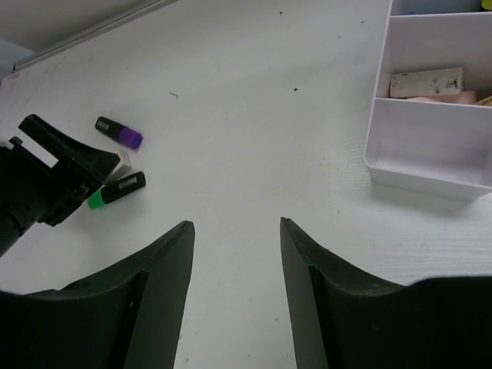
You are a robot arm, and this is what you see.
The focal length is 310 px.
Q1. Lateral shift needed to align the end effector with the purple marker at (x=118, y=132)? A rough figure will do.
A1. 0.19 metres left

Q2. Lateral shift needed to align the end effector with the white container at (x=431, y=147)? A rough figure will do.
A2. 0.17 metres right

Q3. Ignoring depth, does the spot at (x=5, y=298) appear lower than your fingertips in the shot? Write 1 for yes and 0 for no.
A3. 1

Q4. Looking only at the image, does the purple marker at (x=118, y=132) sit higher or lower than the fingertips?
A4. higher

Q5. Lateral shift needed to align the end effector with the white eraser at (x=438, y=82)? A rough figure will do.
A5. 0.16 metres right

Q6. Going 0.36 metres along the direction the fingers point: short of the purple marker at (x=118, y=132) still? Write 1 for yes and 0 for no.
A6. 0

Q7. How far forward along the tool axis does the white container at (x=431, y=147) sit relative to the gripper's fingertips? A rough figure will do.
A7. 0.12 metres

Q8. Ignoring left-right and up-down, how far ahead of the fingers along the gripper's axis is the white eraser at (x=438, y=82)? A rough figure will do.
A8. 0.14 metres

